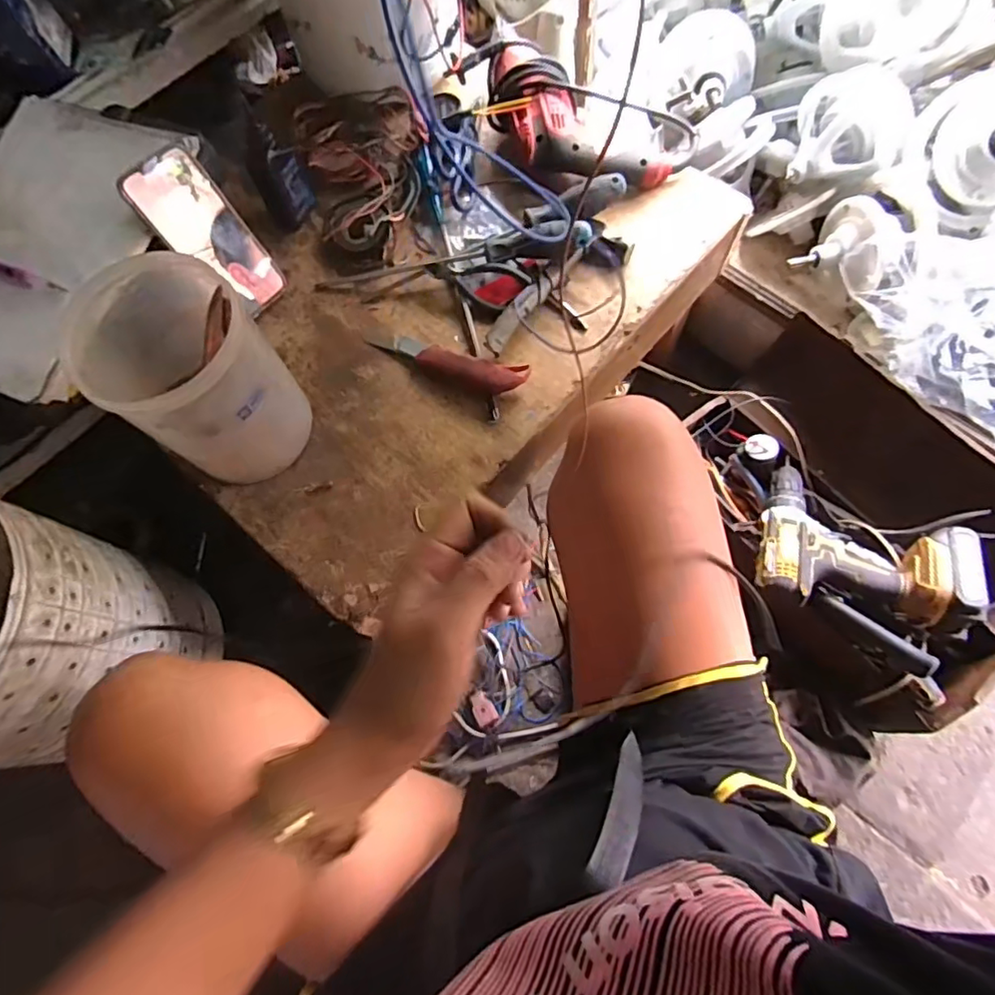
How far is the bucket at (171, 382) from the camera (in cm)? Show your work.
Edges: (75, 293), (310, 438)
True size across the line of sight ≈ 24.9 cm
Size in pixels = √((310 - 75)² + (438 - 293)²) = 276 px
Focal length ≈ 570 px
Depth = focal length × true size / size in pixels = 570 × 24.9 / 276 = 51.4 cm
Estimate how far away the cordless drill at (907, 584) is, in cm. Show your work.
Edges: (760, 520), (988, 593)
True size across the line of sight ≈ 29.2 cm
Size in pixels = √((988 - 760)² + (593 - 520)²) = 239 px
Depth = focal length × true size / size in pixels = 570 × 29.2 / 239 = 69.6 cm
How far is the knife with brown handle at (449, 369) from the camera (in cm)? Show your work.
Edges: (367, 343), (527, 381)
True size across the line of sight ≈ 17.1 cm
Size in pixels = √((527 - 367)² + (381 - 343)²) = 164 px
Depth = focal length × true size / size in pixels = 570 × 17.1 / 164 = 59.4 cm
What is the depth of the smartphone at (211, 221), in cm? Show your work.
Edges: (142, 162), (268, 306)
True size across the line of sight ≈ 20.1 cm
Size in pixels = √((268 - 142)² + (306 - 162)²) = 191 px
Depth = focal length × true size / size in pixels = 570 × 20.1 / 191 = 60.0 cm
